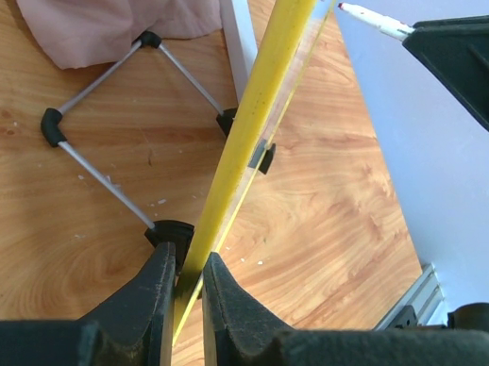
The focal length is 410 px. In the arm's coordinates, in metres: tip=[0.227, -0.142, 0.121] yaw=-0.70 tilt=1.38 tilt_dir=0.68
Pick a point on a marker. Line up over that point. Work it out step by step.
Marker: at (387, 24)
Going straight down, the gripper lands at: (45, 300)
Offset right in the image ~ 0.123 m
Offset up in the image ~ 0.173 m
Image right, in the arm's axes = (cos(yaw), sin(yaw)) = (cos(-0.70), sin(-0.70)) = (0.765, -0.644)
Image up, in the arm's axes = (-sin(yaw), cos(yaw)) = (0.644, 0.765)
Move = offset right * image right + offset up * image up = 0.123 * (0.765, -0.644) + 0.173 * (0.644, 0.765) = (0.206, 0.053) m
New position = tip + move = (0.227, -0.142) + (0.206, 0.053) = (0.433, -0.089) m
Distance to move = sqrt(0.206**2 + 0.053**2) = 0.213 m
Lined up before the move (within 0.02 m)? 0.213 >= 0.02, so no
